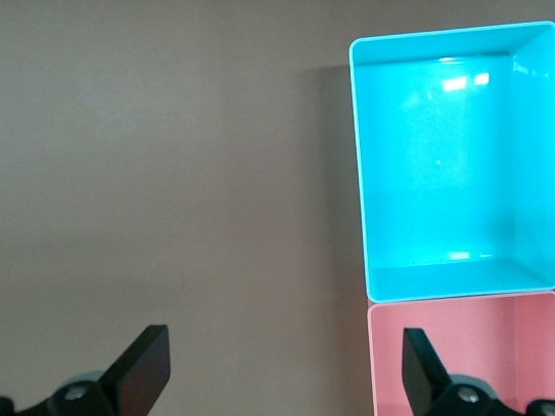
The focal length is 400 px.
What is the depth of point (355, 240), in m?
0.590
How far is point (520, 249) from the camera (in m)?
0.572
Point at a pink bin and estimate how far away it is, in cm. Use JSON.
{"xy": [496, 339], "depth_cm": 60.0}
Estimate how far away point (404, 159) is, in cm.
57.5
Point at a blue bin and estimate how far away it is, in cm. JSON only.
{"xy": [458, 106], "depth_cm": 56.3}
